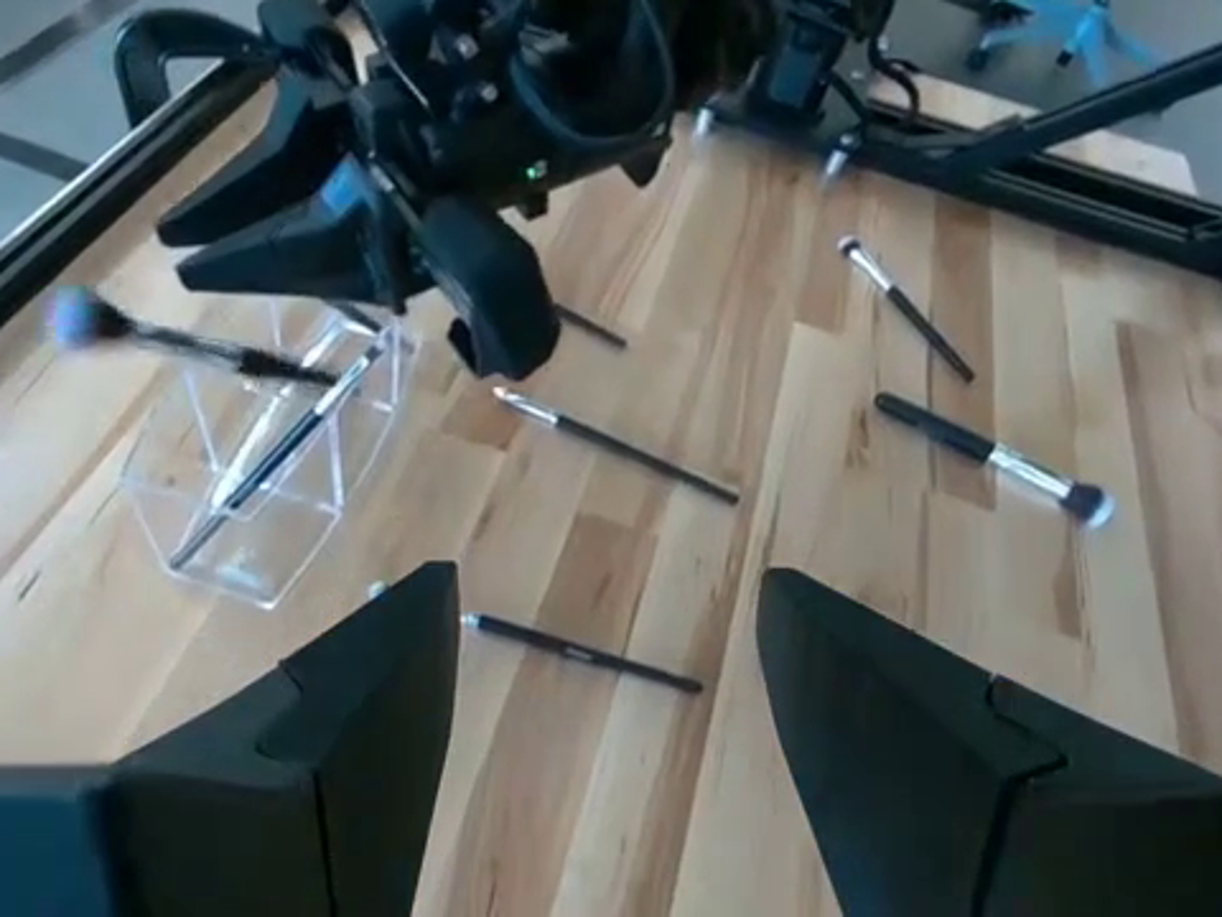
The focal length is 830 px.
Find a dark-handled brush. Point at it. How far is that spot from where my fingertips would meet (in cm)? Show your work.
Where the fingertips would meet: pixel (627, 610), depth ≈ 11.0 cm
Dark-handled brush: pixel (1085, 500), depth ≈ 46.0 cm
Forward = object depth - fingertip depth = 46.0 - 11.0 = 35.0 cm
Right of the fingertips ≈ 29.1 cm
Down from the fingertips ≈ 0.0 cm
Distance = sqrt(forward^2 + right^2 + down^2) = sqrt(35.0^2 + 29.1^2 + 0.0^2) = 45.5 cm
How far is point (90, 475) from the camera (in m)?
0.390
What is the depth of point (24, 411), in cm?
40.4
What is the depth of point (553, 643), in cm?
37.1
